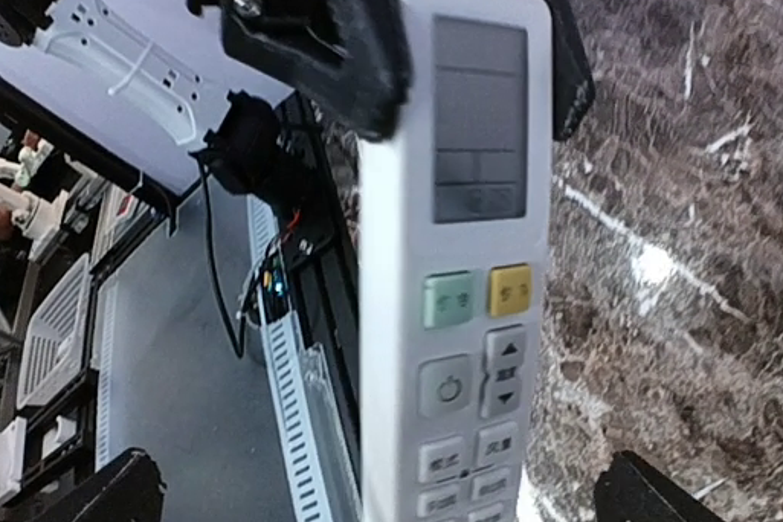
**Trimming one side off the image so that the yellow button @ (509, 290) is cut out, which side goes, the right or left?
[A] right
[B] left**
[A] right

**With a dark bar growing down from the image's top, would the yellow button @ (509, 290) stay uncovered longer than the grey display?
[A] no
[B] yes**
[B] yes

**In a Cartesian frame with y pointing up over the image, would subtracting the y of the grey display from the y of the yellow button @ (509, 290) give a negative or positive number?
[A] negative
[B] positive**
[A] negative

